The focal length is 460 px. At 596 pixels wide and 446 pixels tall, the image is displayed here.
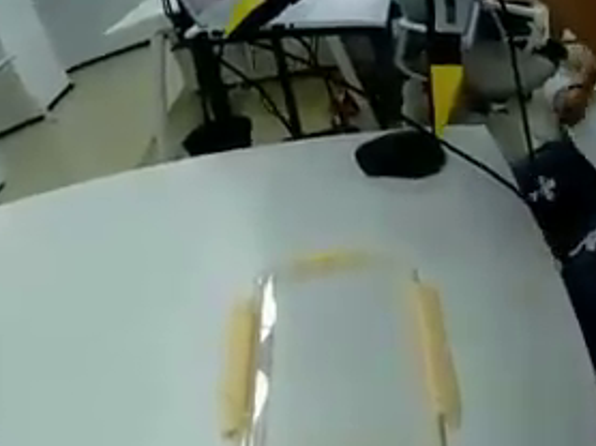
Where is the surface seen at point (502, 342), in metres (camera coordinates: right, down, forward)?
(0.158, 0.084, 0.312)

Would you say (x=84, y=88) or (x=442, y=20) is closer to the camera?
(x=442, y=20)

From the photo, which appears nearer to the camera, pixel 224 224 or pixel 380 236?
pixel 380 236

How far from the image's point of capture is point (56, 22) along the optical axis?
4.018 metres

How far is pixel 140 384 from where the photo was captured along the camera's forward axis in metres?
0.339

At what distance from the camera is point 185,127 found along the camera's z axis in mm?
2456

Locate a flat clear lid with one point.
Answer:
(333, 380)

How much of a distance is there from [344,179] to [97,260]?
29.4 cm

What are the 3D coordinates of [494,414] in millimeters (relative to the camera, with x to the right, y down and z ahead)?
(138, 124, 269)

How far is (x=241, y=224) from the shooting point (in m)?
0.476

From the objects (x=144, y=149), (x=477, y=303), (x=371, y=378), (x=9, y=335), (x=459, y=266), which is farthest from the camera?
(x=144, y=149)

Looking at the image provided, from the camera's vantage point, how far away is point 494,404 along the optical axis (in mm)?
276

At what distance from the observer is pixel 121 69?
3972 millimetres

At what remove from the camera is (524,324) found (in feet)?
1.049

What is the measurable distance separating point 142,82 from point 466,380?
3.629 meters

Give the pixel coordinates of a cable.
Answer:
(481, 166)

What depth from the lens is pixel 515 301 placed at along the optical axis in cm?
33.8

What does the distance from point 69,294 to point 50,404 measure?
139 mm

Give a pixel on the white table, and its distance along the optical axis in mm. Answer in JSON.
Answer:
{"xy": [50, 333], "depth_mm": 406}

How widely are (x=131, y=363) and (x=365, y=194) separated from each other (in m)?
0.289
